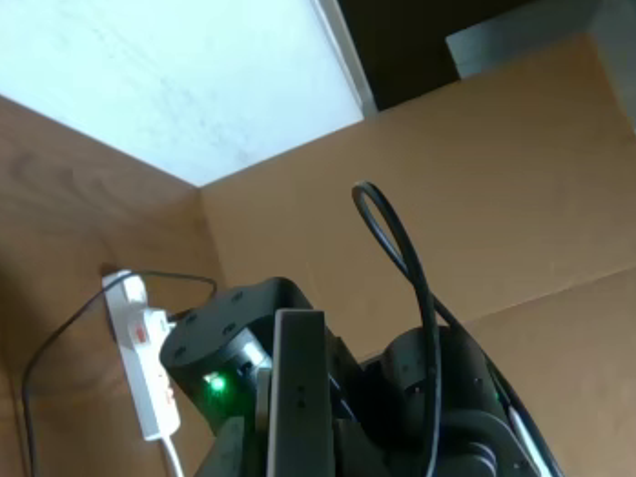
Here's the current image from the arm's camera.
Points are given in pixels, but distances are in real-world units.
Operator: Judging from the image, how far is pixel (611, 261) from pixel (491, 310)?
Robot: about 209 millimeters
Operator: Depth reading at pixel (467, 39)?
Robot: about 1103 millimeters
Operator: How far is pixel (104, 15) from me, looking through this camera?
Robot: about 585 millimeters
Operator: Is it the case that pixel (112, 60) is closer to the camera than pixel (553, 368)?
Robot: yes
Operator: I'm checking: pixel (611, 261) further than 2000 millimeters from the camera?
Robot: no
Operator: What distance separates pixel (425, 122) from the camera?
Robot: about 1075 millimeters
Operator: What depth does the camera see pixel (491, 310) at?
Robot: about 1010 millimeters
